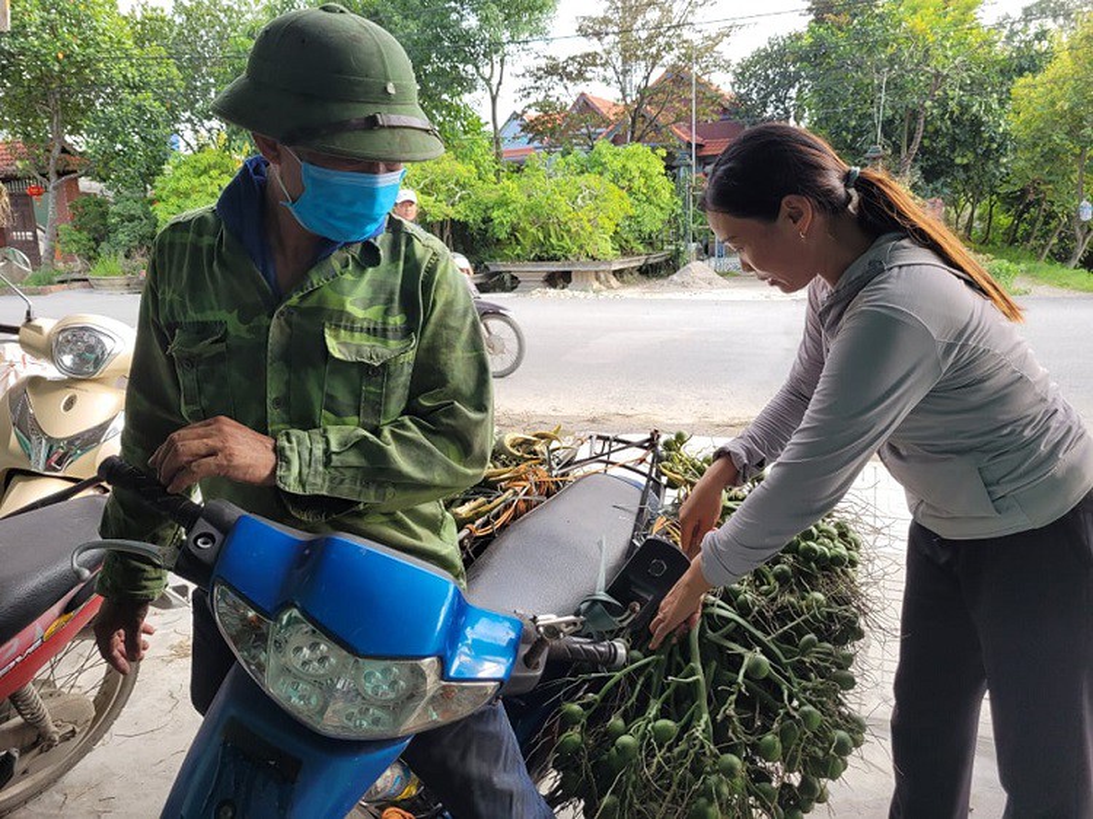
(1) what depth is the blue face mask at
Tell me briefly.
Solution: Depth: 1.76 m.
(2) For my lab report, what is the width of the camouflage jacket? Tell me briefly.
Solution: About 0.51 m across.
(3) checking depth order, the motorcycle headlight at pixel <341, 676> or the camouflage jacket nearer the camera? Answer in a sentence.
Solution: Pretty sure it's the motorcycle headlight.
(4) Let me check the distance from the blue face mask at pixel <343, 201> to the camouflage jacket at pixel <312, 389>. Tell me briefly.
Solution: 0.27 m or so.
